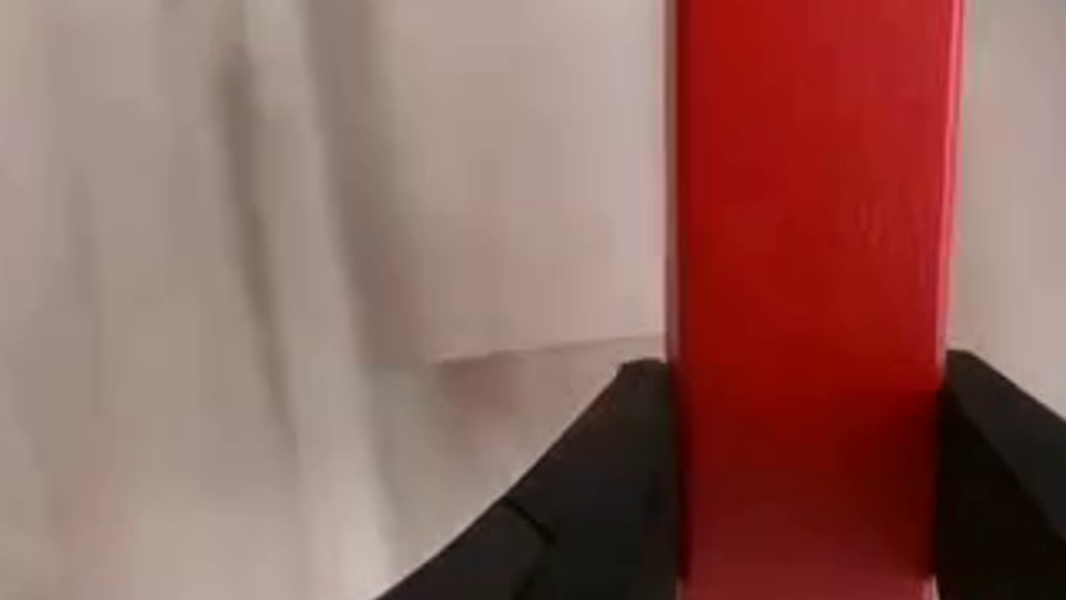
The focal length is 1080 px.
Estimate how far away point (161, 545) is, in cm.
14.6
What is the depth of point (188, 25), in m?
0.14
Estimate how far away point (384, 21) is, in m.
0.14
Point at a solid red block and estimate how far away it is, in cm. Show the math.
Pixel: (814, 95)
Endpoints: (674, 323), (944, 323)
Size in the image = 944 - 674 = 270 px
Physical size ≈ 2.3 cm
Distance = focal length * physical size / size in the image = 1080 * 2.3 / 270 = 9.2 cm
